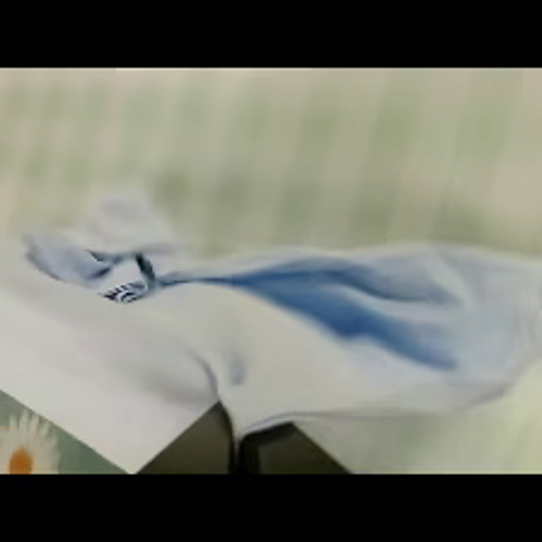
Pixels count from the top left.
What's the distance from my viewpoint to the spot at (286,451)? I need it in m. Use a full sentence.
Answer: The spot at (286,451) is at a depth of 0.143 metres.
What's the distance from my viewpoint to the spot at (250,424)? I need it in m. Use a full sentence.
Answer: The spot at (250,424) is at a depth of 0.175 metres.
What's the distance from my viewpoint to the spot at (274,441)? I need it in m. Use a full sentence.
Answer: The spot at (274,441) is at a depth of 0.150 metres.
